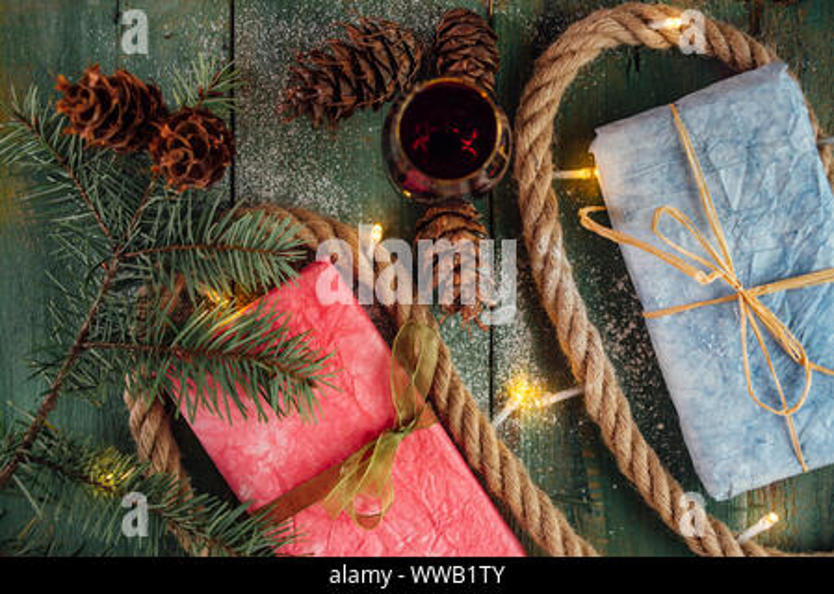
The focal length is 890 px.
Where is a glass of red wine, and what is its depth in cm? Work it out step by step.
Pixel: (446, 142)
Endpoints: (385, 160), (508, 123)
Span in pixels = √((508 - 385)² + (160 - 123)²) = 128 px
True span ≈ 6.5 cm
Depth = focal length × true span / span in pixels = 890 × 6.5 / 128 = 45.2 cm
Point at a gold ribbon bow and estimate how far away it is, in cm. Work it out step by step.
Pixel: (389, 440)
Endpoints: (353, 520), (430, 327)
Span in pixels = √((430 - 353)² + (520 - 327)²) = 208 px
True span ≈ 11.4 cm
Depth = focal length × true span / span in pixels = 890 × 11.4 / 208 = 48.8 cm
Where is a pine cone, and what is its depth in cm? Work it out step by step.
Pixel: (353, 73)
Endpoints: (279, 110), (418, 41)
Span in pixels = √((418 - 279)² + (110 - 41)²) = 155 px
True span ≈ 8.5 cm
Depth = focal length × true span / span in pixels = 890 × 8.5 / 155 = 48.8 cm
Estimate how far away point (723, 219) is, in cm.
50.3
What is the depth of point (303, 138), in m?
0.53
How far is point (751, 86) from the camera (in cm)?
49.6
